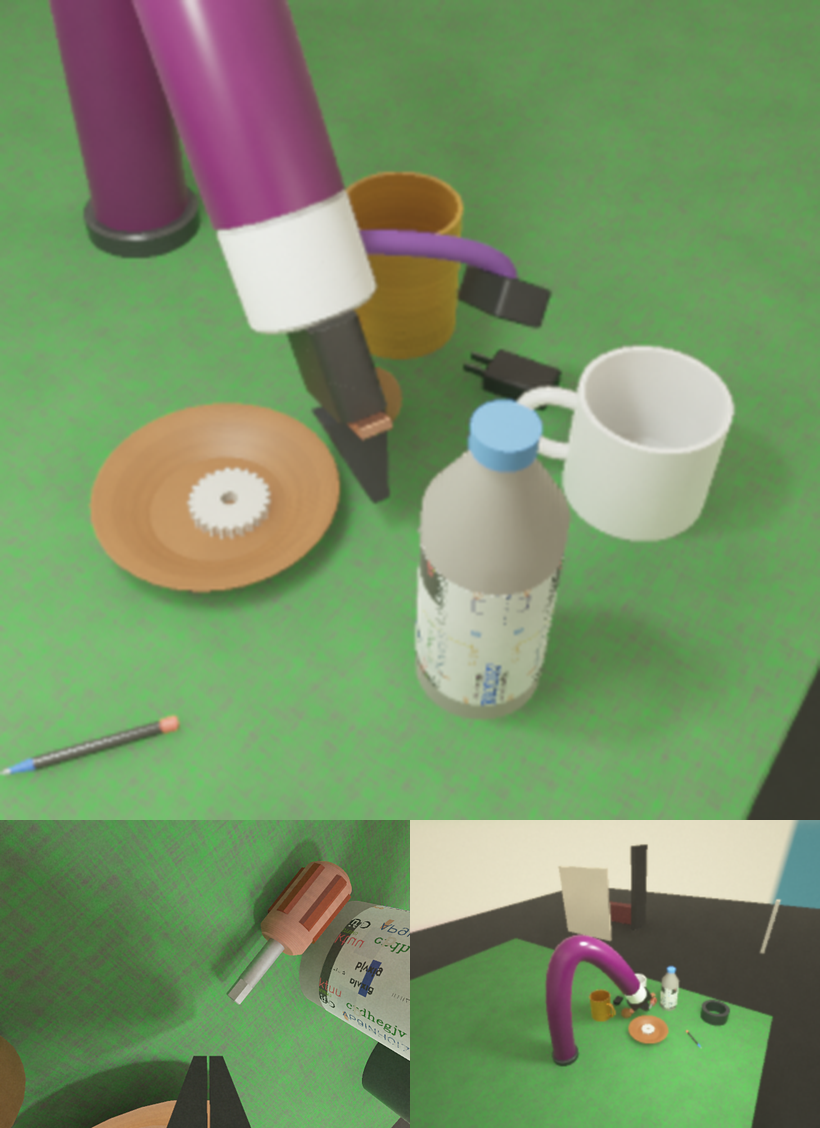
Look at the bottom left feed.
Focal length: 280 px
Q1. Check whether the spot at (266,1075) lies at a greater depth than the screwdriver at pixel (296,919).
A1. yes

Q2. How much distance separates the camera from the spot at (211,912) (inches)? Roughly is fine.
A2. roughly 5 inches

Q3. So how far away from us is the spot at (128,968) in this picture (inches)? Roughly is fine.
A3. roughly 4 inches

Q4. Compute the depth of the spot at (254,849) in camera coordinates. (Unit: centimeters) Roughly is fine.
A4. roughly 12 centimeters

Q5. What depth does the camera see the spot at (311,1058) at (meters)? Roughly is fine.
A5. roughly 0.21 meters

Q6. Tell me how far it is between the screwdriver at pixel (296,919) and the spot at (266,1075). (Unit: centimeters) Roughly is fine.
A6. roughly 12 centimeters

